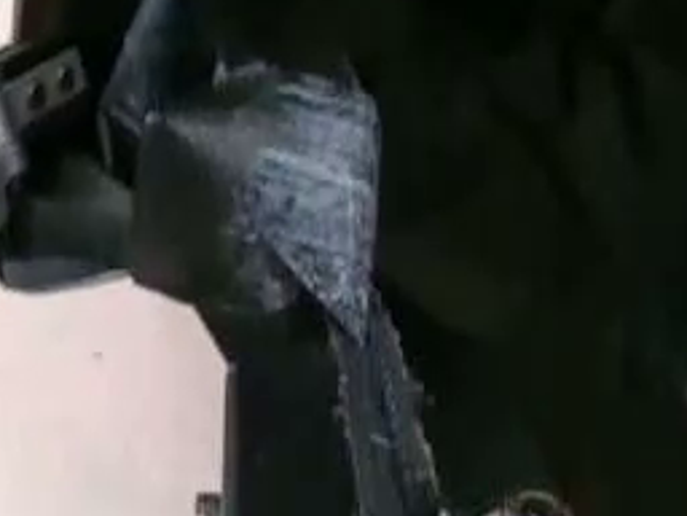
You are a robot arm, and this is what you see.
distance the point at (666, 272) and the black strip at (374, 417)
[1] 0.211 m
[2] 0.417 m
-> [1] 0.211 m
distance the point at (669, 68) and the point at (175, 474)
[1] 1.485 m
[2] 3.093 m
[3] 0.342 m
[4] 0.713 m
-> [3] 0.342 m
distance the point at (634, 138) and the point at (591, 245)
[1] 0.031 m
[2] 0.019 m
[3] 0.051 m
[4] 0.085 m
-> [1] 0.031 m
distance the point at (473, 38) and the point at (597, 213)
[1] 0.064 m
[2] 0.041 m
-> [1] 0.064 m
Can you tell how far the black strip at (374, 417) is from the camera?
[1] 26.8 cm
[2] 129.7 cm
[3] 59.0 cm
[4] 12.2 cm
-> [4] 12.2 cm
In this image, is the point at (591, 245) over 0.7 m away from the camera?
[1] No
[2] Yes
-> [1] No
